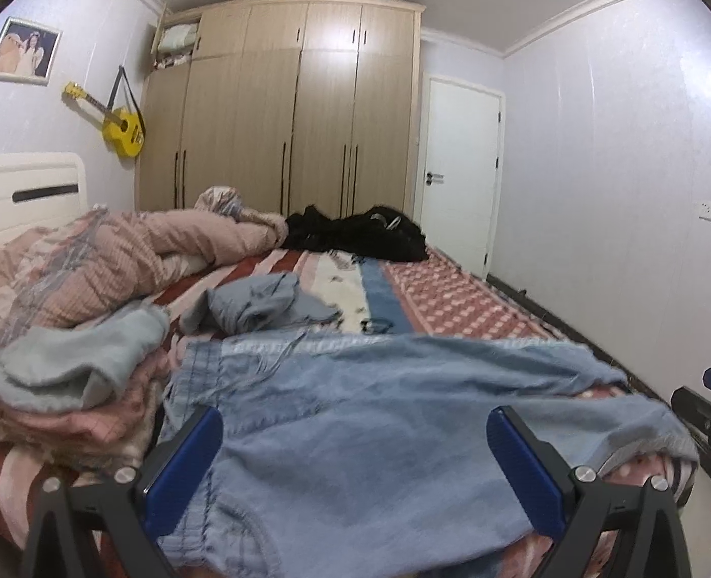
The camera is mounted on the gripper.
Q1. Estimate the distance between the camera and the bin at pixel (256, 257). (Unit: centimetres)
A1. I can't spot any bin.

Q2. In three-dimensional space, how far apart are the crumpled grey-blue garment at pixel (261, 305) and the surface at (320, 563), in centimetres?
A2. approximately 41.9cm

Q3. depth from camera for the surface at (344, 229)
(Unit: centimetres)
A3. approximately 122.7cm

